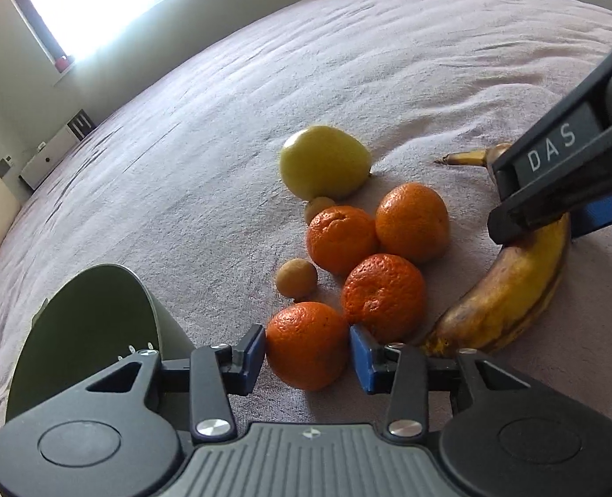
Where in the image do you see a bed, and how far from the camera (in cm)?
column 221, row 138, 42 cm

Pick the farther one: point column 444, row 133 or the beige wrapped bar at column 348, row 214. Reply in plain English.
I don't see any beige wrapped bar in this image.

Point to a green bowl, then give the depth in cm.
column 85, row 326, 20 cm

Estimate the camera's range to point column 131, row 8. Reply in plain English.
Approximately 148 cm.

